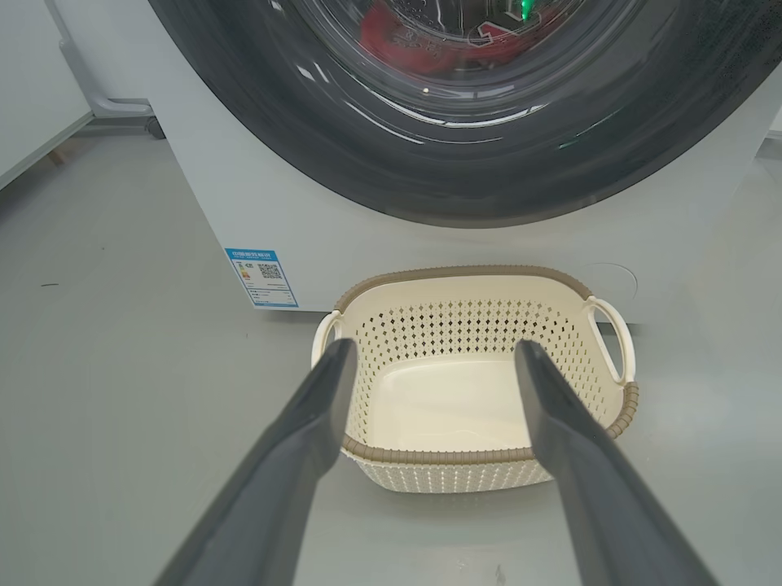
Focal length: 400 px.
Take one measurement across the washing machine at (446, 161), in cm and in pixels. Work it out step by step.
Real span: about 58.7 cm
Edge pixels: (178, 161), (750, 161)
Span in the image = 750 - 178 = 572 px
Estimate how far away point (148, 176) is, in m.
0.909
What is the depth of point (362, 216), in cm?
45.4
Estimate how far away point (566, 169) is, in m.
0.359
